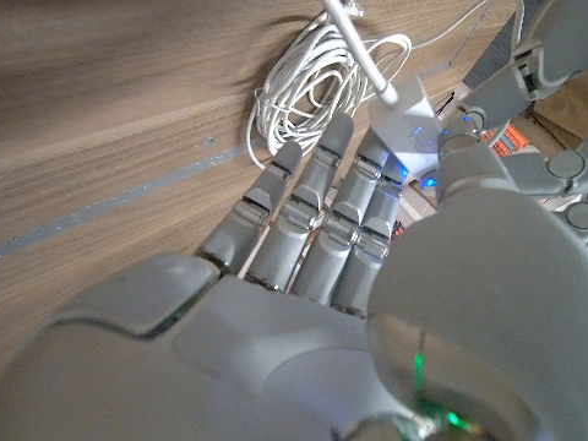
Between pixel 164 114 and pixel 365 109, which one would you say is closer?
pixel 164 114

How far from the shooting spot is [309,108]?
388 millimetres

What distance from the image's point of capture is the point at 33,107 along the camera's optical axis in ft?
0.667

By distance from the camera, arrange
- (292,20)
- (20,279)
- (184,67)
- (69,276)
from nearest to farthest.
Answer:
(184,67) → (292,20) → (20,279) → (69,276)

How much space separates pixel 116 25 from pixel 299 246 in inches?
7.55

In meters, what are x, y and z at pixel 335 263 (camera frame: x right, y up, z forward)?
(0.017, -0.016, 0.108)

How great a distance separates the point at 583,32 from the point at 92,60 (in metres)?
0.281

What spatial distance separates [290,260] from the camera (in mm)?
106

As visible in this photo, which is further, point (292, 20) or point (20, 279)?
point (20, 279)

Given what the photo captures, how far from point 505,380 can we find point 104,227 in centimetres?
37.1

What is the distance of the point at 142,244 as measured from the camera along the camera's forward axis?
0.391 meters

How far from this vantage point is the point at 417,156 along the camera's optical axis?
0.117m

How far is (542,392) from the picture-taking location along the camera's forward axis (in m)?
0.037

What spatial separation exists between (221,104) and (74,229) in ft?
0.614

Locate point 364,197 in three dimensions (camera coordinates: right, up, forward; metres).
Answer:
(0.032, 0.009, 0.118)

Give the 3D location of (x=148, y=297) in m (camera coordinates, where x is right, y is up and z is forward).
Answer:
(-0.032, -0.016, 0.065)

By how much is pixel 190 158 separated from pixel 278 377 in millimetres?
306

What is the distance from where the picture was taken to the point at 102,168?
267mm

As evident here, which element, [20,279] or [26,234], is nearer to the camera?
[26,234]

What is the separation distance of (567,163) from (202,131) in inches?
11.82

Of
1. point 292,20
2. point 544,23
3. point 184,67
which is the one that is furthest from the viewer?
point 292,20

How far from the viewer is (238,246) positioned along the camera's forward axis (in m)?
0.102

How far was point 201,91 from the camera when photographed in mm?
269
